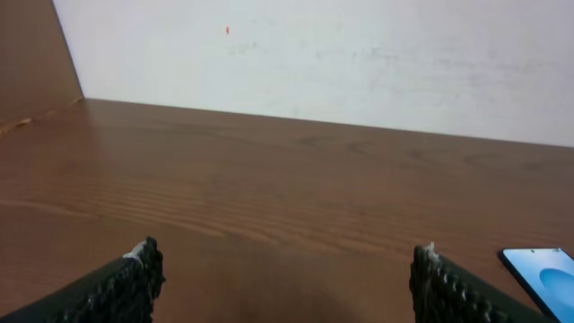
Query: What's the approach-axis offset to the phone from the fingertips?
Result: 15.2 cm
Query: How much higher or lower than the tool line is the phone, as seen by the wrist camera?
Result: down 16.0 cm
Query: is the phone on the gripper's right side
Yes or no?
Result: yes
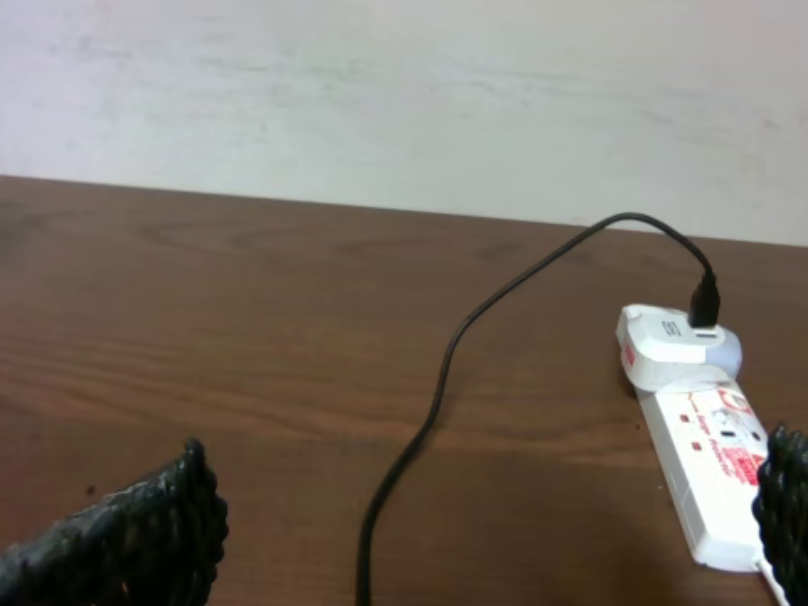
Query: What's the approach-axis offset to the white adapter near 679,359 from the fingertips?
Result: 20.9 cm
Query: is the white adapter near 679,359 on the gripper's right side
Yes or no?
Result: yes
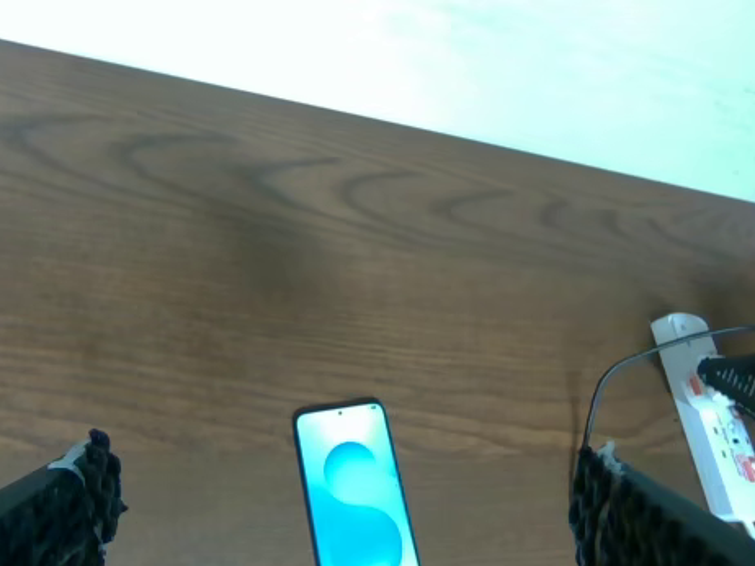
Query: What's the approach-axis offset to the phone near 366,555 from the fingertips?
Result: 18.8 cm
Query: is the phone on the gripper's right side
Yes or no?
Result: yes
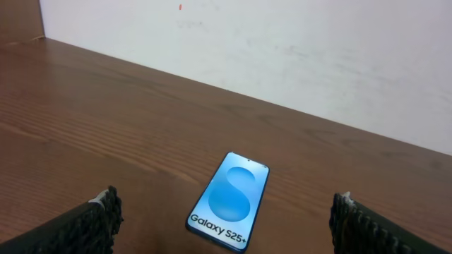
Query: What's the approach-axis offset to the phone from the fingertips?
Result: 13.2 cm
